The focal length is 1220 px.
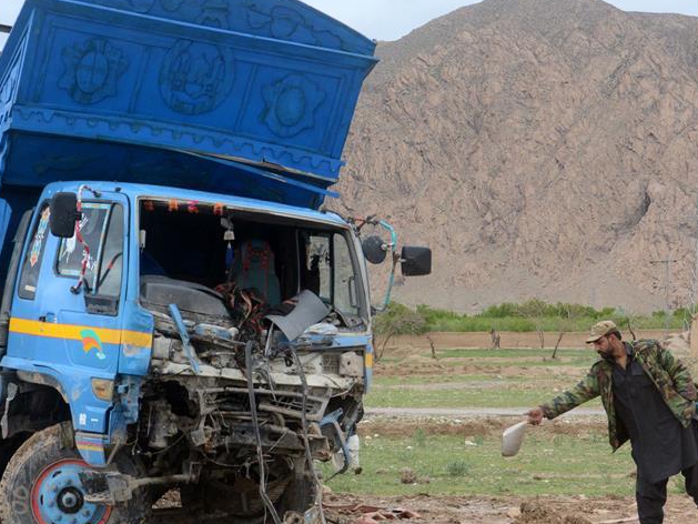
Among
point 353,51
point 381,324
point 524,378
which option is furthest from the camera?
point 381,324

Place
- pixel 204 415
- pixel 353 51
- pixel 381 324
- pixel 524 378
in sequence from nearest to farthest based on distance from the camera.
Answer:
1. pixel 204 415
2. pixel 353 51
3. pixel 524 378
4. pixel 381 324

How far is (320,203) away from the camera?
434 inches

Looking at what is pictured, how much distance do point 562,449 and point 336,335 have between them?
1100cm

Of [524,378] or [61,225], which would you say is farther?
[524,378]

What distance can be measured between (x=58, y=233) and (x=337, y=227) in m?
2.42

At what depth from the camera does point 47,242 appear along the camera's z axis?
9.40 meters

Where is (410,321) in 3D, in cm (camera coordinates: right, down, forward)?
(364, 354, 7274)

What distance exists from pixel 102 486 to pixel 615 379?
385cm

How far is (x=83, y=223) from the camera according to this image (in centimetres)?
916

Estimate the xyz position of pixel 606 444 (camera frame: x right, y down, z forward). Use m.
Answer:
(4.22, 2.99, 19.87)

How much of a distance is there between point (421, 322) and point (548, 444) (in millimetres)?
53479

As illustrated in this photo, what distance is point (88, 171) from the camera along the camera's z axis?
396 inches

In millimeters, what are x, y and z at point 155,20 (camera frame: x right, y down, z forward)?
(-1507, -1885, 9652)

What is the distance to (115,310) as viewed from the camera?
8620 millimetres

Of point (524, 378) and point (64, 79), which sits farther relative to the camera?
point (524, 378)

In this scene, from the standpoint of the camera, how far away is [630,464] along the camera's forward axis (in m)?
16.5

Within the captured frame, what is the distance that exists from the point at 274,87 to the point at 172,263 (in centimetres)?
174

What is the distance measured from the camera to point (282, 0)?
397 inches

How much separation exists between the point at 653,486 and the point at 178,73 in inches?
194

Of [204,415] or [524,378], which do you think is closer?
[204,415]

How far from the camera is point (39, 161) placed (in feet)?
32.2

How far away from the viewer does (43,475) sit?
9.09 metres
